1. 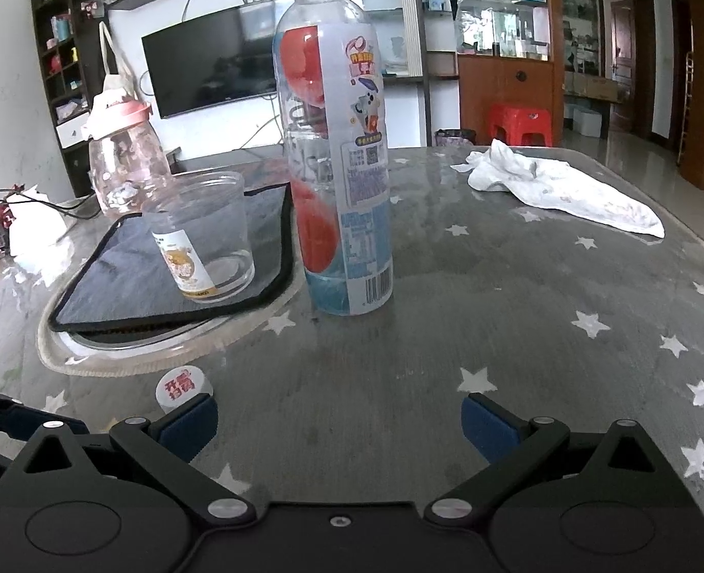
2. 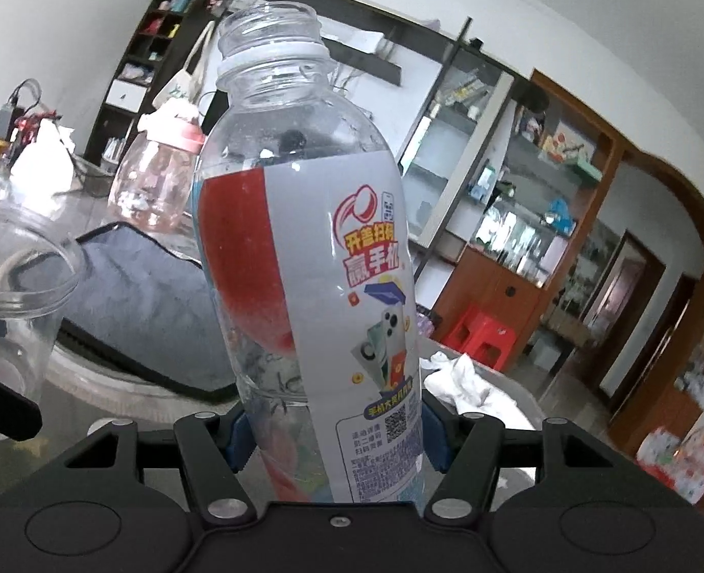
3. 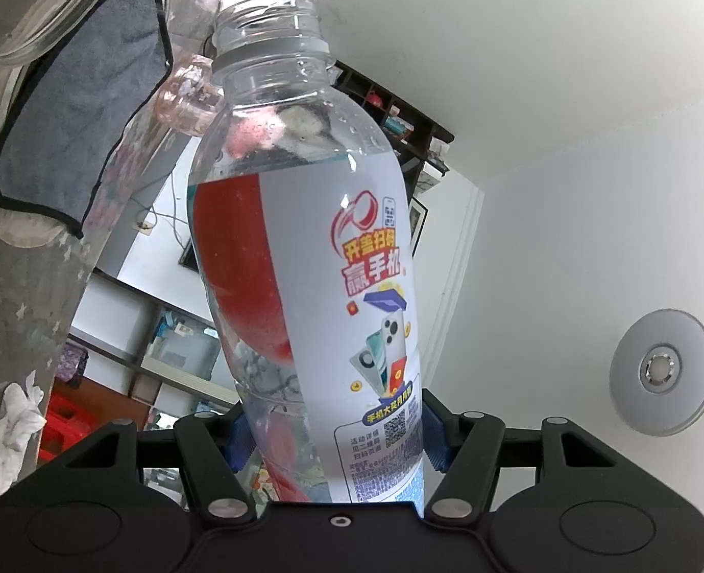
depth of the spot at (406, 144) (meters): 2.44
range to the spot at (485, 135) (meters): 2.37
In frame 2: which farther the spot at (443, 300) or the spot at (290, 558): spot at (443, 300)
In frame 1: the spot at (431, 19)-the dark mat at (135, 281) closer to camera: dark mat at (135, 281)
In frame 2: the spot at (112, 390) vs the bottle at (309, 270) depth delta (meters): 0.14
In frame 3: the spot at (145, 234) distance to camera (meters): 2.12
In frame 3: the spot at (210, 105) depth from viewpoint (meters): 0.45
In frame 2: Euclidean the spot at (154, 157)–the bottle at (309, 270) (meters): 0.48
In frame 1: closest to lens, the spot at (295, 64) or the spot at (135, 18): spot at (295, 64)
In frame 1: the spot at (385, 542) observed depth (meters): 0.05
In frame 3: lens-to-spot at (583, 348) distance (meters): 1.62
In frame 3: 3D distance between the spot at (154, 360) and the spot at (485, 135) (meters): 2.50
